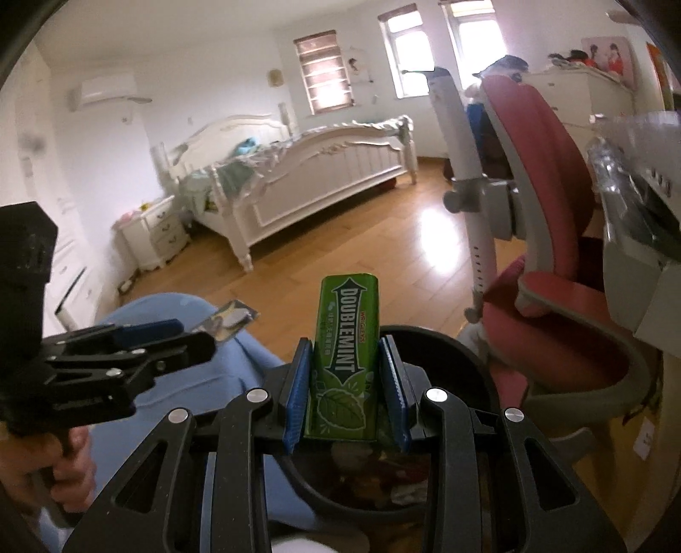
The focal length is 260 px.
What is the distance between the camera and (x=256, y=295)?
4.678 feet

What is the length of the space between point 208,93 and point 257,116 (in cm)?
84.0

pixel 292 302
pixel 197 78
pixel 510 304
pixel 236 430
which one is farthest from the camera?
pixel 197 78

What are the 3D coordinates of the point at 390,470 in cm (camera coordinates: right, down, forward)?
(9.2, 35.5, 40.3)

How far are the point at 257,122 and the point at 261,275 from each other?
9.285 ft

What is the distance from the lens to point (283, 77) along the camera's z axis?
3117 mm

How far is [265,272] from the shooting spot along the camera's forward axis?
5.294ft

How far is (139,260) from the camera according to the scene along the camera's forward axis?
2.221 metres

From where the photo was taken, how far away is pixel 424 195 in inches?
84.93

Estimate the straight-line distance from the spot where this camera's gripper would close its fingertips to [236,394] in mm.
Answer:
152

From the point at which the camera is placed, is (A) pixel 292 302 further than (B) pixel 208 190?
No

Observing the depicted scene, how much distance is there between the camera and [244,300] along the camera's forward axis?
4.624ft

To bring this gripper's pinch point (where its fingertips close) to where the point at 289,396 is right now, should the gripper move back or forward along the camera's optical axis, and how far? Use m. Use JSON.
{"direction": "back", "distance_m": 0.046}

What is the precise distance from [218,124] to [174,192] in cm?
109.7

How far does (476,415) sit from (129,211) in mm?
3321

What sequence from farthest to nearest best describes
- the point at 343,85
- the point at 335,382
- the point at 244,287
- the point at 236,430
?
1. the point at 343,85
2. the point at 244,287
3. the point at 335,382
4. the point at 236,430

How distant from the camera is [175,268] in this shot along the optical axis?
84.34 inches

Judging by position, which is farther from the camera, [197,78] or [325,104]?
[325,104]

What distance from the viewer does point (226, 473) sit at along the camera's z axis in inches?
1.94

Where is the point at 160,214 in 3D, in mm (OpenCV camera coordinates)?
(-1890, -715, 2208)

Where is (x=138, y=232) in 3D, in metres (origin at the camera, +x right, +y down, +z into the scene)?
(-2.045, -0.507, 2.042)

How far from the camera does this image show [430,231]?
159.3cm

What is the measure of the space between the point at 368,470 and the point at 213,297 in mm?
1440

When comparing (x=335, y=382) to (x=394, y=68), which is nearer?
(x=335, y=382)

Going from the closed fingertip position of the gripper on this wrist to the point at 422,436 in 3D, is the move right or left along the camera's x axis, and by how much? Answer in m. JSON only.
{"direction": "right", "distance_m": 0.023}

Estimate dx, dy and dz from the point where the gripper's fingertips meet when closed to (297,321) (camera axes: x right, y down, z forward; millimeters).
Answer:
(-204, 135, 1045)

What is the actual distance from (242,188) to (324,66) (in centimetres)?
325.4
